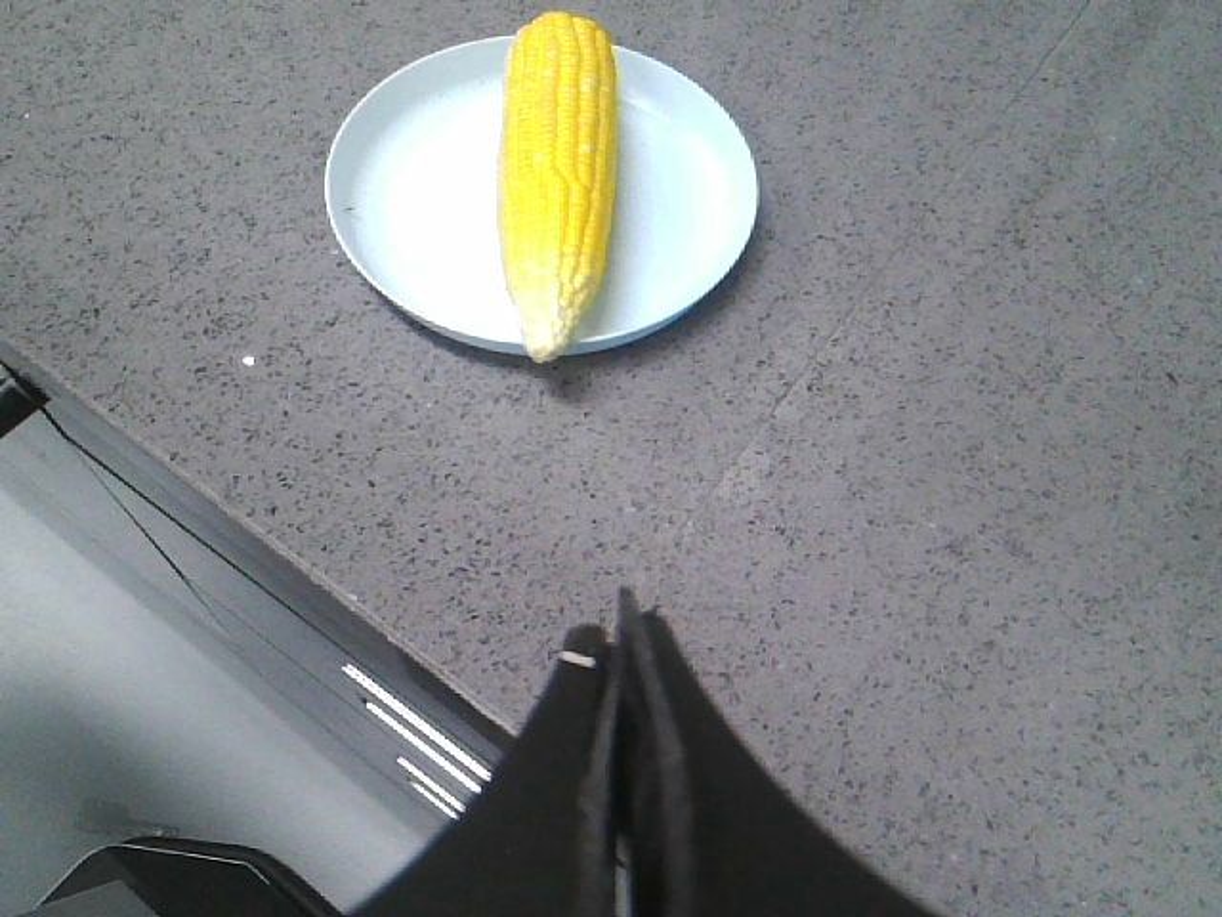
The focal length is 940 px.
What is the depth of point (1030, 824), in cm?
29.6
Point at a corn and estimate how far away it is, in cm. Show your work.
Position in the image: (558, 134)
Edges: (501, 184), (613, 190)
Span in pixels = √((613 - 501)² + (190 - 184)²) = 112 px
Physical span ≈ 4.4 cm
Distance from the camera = focal length · physical span / span in pixels = 940 · 4.4 / 112 = 36.9 cm
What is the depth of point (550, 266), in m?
0.344
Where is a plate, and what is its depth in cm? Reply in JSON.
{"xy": [417, 144], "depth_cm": 43.1}
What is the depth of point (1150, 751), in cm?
31.0
